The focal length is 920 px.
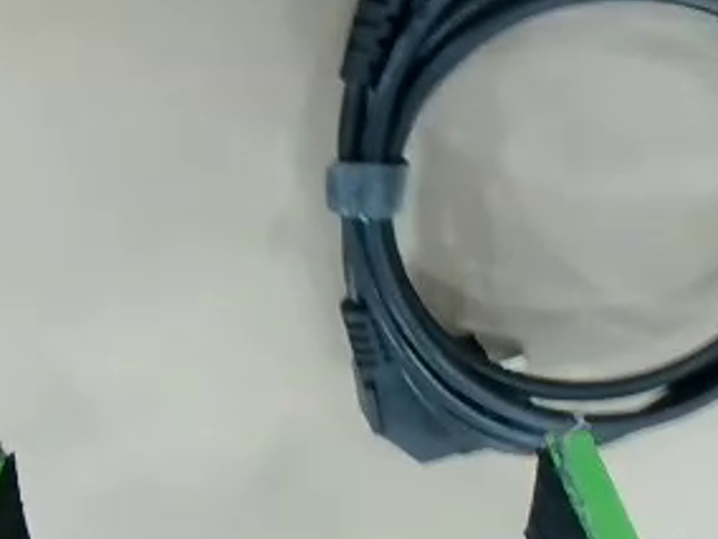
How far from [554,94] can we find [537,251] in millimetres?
49

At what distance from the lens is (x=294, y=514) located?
32.7 centimetres

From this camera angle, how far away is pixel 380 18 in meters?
0.216

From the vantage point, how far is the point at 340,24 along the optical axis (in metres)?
0.244

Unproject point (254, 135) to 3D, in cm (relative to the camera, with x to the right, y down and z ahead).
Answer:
(-3.0, -3.8, 26.0)

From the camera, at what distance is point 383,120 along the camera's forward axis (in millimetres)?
219

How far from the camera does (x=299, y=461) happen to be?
315mm

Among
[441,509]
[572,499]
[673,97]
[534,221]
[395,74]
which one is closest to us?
[572,499]

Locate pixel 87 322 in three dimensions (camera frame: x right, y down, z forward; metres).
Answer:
(-0.090, 0.018, 0.294)

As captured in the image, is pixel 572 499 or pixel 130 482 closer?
pixel 572 499

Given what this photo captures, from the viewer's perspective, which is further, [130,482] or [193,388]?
[130,482]

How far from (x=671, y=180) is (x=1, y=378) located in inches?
9.19

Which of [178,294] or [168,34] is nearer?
[168,34]

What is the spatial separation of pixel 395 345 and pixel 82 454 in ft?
0.473

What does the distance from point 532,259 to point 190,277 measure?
105mm

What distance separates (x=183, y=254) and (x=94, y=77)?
0.061 metres

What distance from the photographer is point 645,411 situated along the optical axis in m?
0.272

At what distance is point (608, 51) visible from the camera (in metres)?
0.242

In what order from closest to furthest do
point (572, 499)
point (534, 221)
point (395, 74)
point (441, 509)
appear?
1. point (572, 499)
2. point (395, 74)
3. point (534, 221)
4. point (441, 509)

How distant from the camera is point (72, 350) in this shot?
0.299m

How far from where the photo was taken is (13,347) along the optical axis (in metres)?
0.301

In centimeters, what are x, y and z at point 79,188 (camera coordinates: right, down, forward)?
(-8.5, -2.5, 27.1)

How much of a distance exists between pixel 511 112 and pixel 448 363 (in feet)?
0.235
